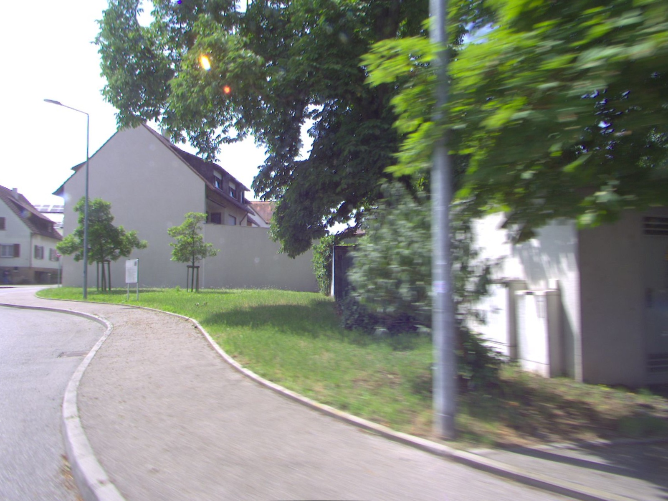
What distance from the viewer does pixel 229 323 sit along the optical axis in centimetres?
909

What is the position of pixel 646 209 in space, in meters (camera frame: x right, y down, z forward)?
(2.58, -0.32, 3.50)

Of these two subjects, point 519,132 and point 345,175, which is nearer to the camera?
point 519,132

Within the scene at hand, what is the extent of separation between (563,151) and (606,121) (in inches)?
16.3

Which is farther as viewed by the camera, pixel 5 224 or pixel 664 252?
pixel 5 224

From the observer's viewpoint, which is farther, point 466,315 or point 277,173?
point 277,173

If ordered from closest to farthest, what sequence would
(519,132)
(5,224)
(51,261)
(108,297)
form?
(519,132) < (108,297) < (5,224) < (51,261)

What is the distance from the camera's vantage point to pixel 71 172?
2749cm

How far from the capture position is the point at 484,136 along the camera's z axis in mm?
3444

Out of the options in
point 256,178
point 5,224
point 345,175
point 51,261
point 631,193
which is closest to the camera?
point 631,193

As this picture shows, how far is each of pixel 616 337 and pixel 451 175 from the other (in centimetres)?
339

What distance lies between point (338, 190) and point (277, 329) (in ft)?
12.5

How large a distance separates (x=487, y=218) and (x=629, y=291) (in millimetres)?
2642

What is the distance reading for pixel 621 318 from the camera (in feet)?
16.7

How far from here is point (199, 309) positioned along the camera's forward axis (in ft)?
38.3

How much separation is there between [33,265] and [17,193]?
947cm

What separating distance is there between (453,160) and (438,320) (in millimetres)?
1519

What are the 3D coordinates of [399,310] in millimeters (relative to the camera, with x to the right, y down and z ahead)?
(640, 572, 4053)

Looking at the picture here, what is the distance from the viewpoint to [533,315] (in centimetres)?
533

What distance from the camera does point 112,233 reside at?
2131 cm

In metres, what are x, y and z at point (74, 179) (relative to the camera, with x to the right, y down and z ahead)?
(-18.17, -4.80, 28.07)

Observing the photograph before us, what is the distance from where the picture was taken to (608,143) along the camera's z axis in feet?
13.2

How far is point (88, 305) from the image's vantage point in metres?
15.1
